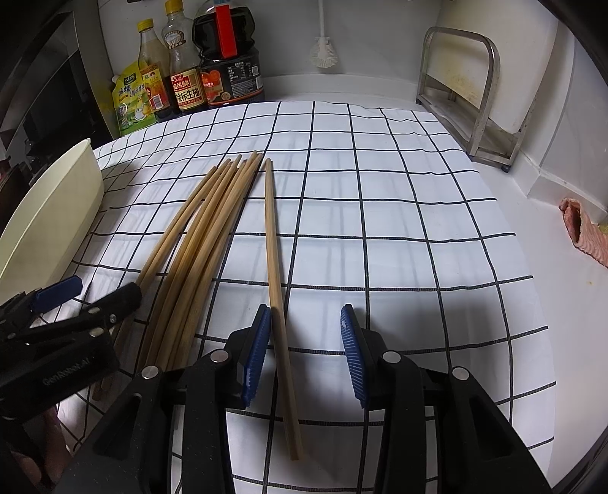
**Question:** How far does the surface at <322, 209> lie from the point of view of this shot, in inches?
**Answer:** Approximately 7.0in.

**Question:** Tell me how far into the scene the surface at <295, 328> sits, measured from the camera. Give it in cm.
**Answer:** Approximately 12.7cm.

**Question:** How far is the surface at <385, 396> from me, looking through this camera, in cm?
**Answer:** Approximately 6.4cm.

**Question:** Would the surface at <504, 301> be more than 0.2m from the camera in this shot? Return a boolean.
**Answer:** False

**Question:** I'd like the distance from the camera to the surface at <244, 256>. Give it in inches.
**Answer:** Approximately 6.2in.

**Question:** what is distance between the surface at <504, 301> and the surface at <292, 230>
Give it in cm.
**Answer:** Approximately 15.9cm.

